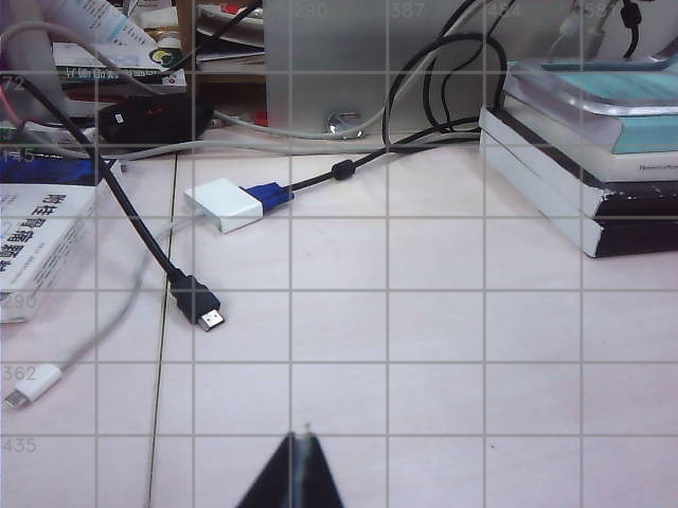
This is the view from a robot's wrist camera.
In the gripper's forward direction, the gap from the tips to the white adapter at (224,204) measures 29.6 cm.
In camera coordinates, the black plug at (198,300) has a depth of 29.8 cm.
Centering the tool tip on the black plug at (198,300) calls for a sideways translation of 8.5 cm left.
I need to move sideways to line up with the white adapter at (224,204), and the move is 9.4 cm left.
